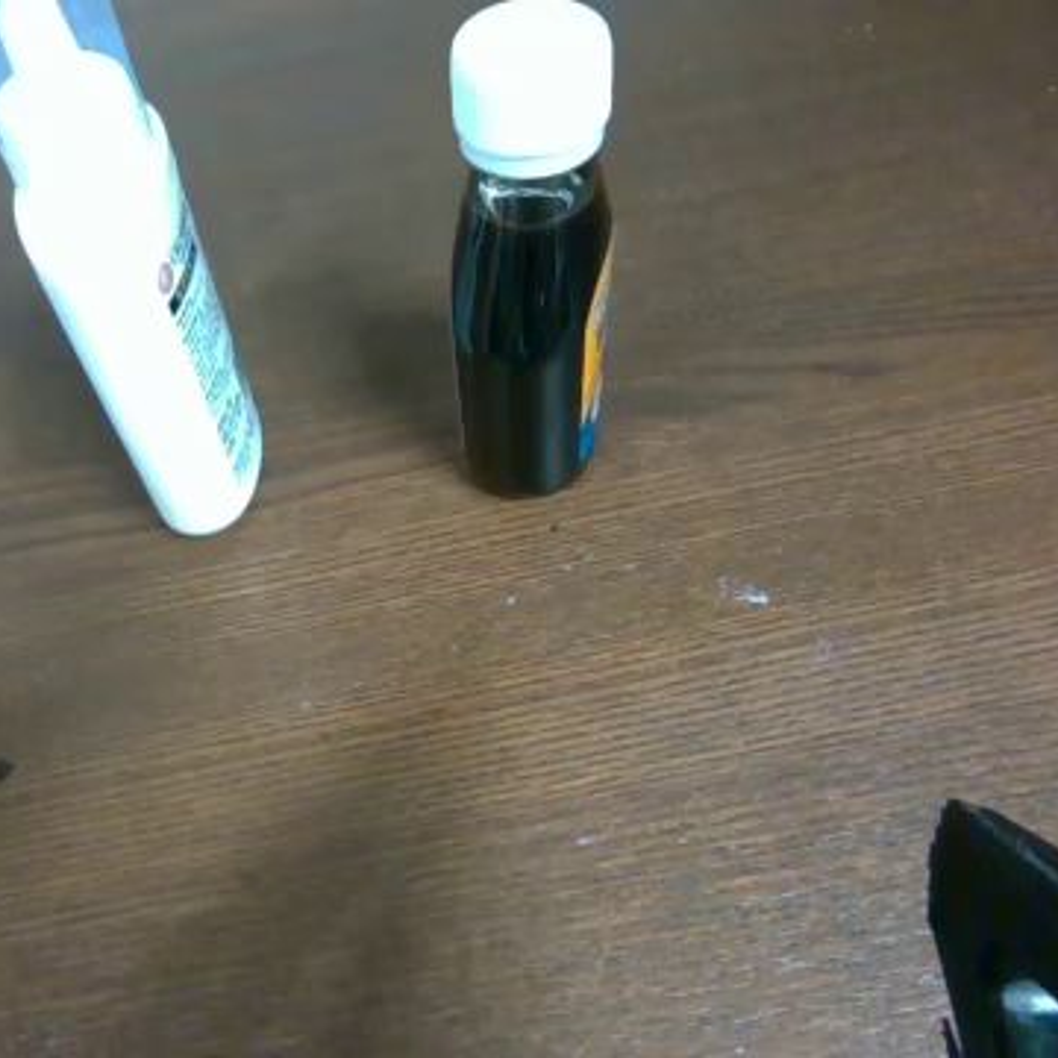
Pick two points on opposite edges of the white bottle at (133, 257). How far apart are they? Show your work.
True span ≈ 3.3 cm
Edges: (45, 286), (196, 238)
Span in the image = √((196 − 45)² + (286 − 238)²) = 158 px
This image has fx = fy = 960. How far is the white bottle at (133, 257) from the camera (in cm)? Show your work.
Distance from the camera = focal length × true span ÷ span in the image = 960 × 3.3 ÷ 158 = 20.1 cm
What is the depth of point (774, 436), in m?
0.25
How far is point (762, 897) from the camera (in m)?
0.19
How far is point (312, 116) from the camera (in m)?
0.37
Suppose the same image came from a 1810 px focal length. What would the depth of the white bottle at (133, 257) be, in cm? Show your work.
Distance from the camera = focal length × true span ÷ span in the image = 1810 × 3.3 ÷ 158 = 37.8 cm
